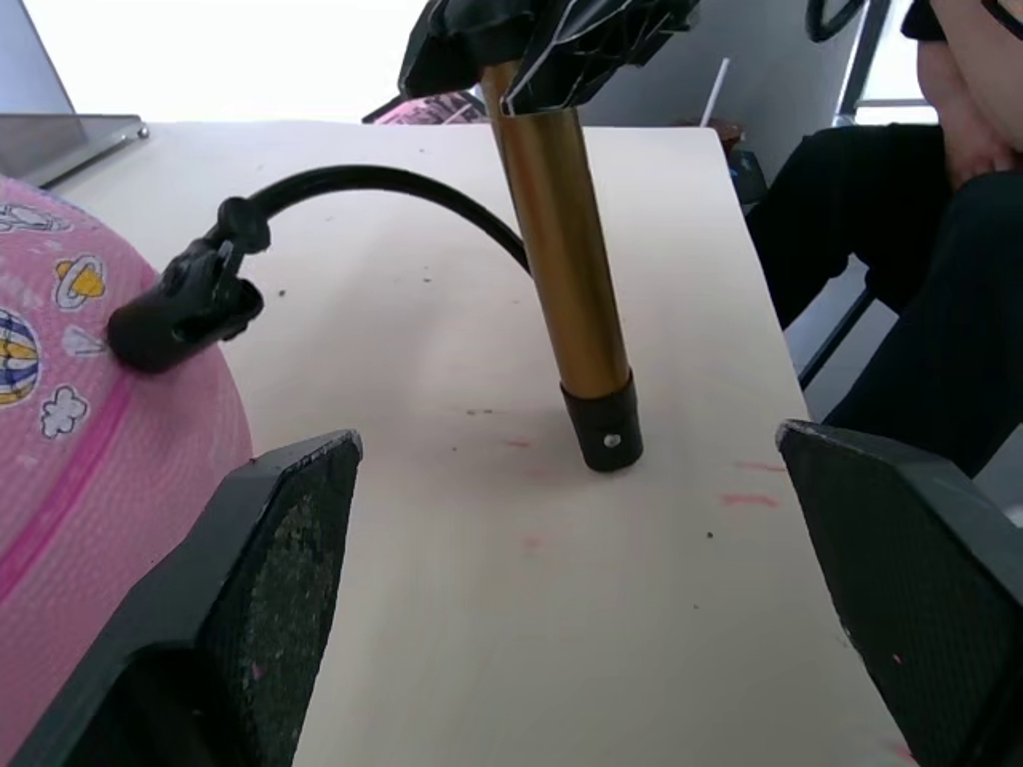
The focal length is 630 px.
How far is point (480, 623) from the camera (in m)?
0.21
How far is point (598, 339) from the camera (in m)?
0.23
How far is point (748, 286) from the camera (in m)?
0.39
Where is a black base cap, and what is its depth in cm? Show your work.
Pixel: (605, 422)
Opposite edges: (576, 432), (639, 419)
Apparent span = √((639 − 576)² + (432 − 419)²) = 64 px
Real span ≈ 2.6 cm
Depth = focal length × real span / apparent span = 630 × 2.6 / 64 = 25.6 cm
